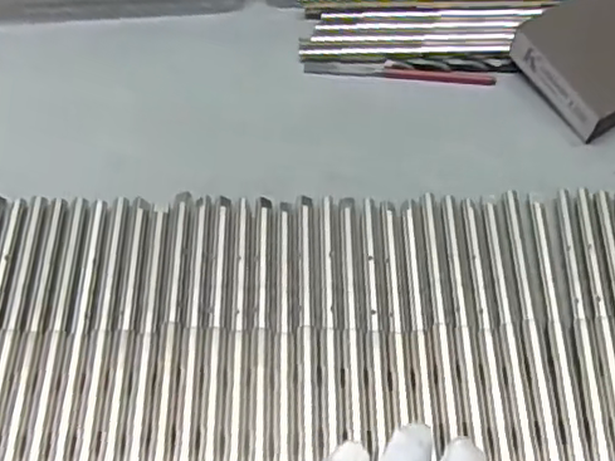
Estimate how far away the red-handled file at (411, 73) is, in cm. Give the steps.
Edge pixels: (304, 68), (496, 79)
Physical size ≈ 10.8 cm
Size in pixels = √((496 - 304)² + (79 - 68)²) = 192 px
Focal length ≈ 730 px
Depth = focal length · physical size / size in pixels = 730 · 10.8 / 192 = 41.1 cm
